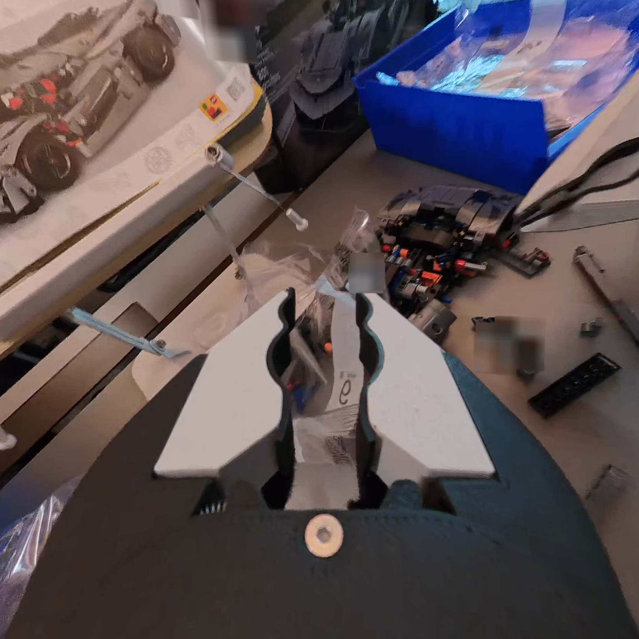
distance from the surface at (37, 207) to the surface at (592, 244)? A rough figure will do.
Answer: 0.44 m
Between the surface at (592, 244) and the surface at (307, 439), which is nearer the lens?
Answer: The surface at (307, 439)
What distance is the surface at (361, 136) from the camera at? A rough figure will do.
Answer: 0.55 m
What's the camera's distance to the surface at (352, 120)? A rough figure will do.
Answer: 0.53 m
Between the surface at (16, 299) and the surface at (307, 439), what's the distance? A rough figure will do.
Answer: 0.21 m
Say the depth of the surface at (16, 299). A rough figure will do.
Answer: 0.21 m
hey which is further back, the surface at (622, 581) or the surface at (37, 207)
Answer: The surface at (37, 207)
